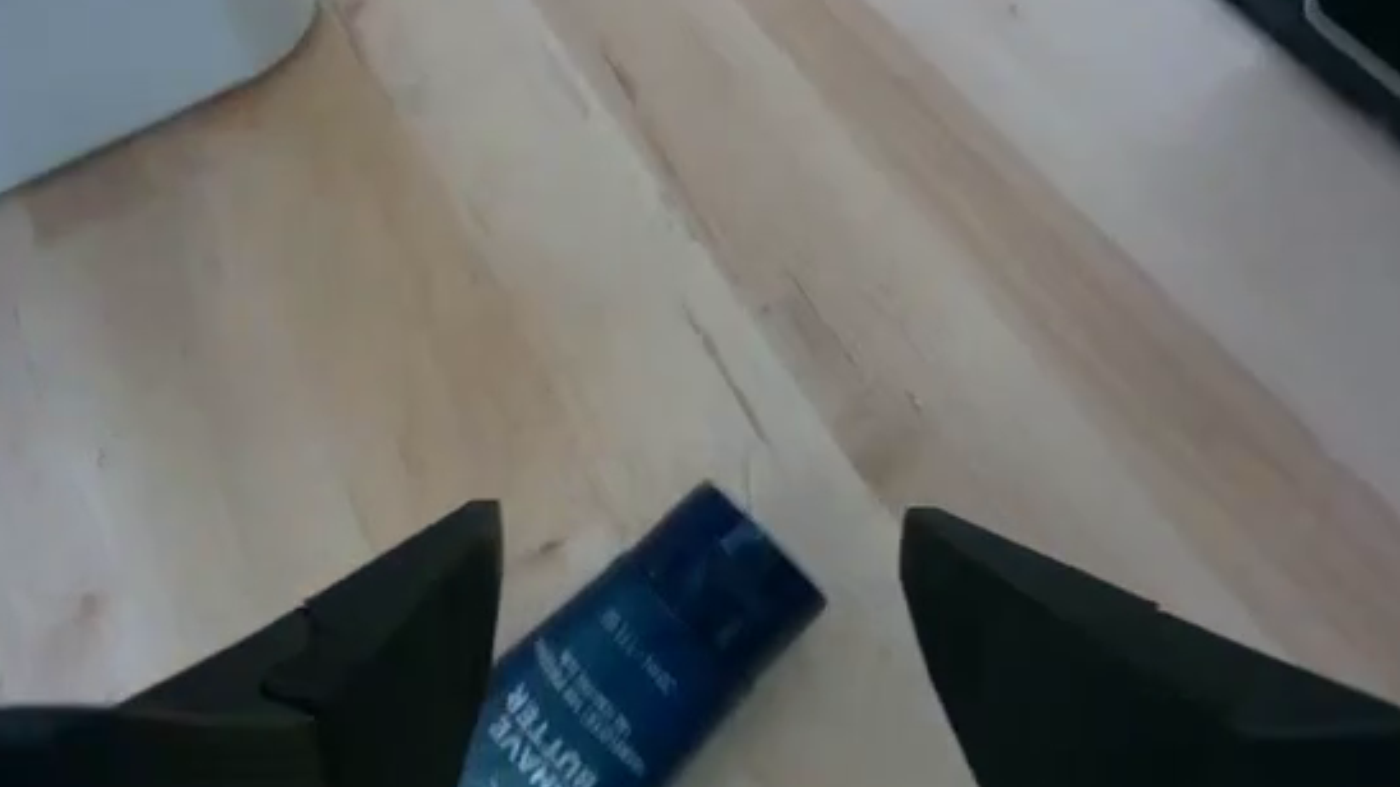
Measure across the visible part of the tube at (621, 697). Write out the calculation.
Real span ≈ 3.0 cm
Endpoints: (538, 627), (688, 755)
Span in the image = √((688 - 538)² + (755 - 627)²) = 197 px
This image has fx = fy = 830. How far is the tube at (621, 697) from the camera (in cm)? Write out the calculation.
Distance from the camera = focal length · real span / span in the image = 830 · 3.0 / 197 = 12.6 cm
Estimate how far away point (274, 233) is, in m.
0.189
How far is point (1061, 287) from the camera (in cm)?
16.9
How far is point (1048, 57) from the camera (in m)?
0.191
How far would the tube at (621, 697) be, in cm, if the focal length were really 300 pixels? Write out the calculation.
Distance from the camera = focal length · real span / span in the image = 300 · 3.0 / 197 = 4.6 cm
